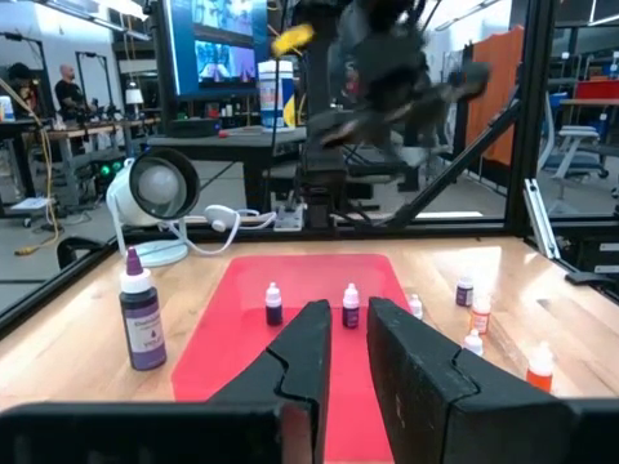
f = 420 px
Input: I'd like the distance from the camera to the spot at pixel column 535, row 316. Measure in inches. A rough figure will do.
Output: 20 in
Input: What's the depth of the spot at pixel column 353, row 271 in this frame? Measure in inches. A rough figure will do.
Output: 20 in
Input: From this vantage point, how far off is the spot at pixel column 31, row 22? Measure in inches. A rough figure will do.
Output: 168 in
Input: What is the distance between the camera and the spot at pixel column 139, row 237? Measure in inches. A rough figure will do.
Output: 31 in
